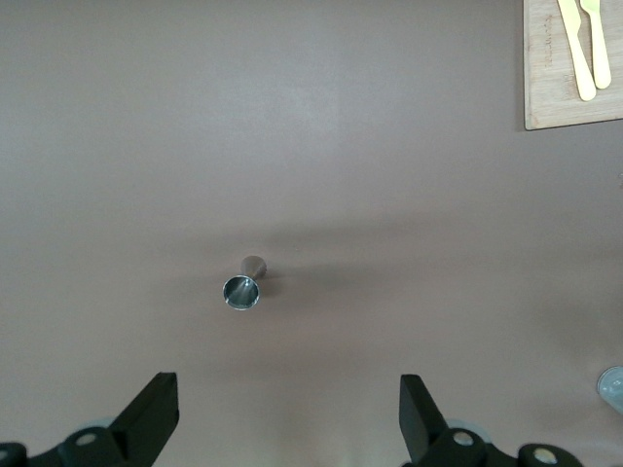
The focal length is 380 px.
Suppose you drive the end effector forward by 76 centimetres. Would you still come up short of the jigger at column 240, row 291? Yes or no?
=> No
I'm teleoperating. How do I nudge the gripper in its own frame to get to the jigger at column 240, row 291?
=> Left: 9.6 centimetres, then down: 4.8 centimetres, then forward: 37.3 centimetres
